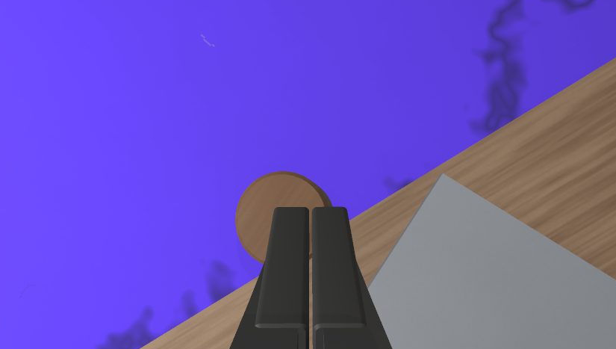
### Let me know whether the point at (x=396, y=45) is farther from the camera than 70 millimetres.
Yes.

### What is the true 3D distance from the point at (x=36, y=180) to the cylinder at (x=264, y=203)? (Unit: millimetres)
~103 millimetres

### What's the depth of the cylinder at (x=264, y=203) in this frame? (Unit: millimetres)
The cylinder at (x=264, y=203) sits about 120 millimetres away.

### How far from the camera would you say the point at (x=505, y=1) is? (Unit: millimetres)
143 millimetres from the camera.

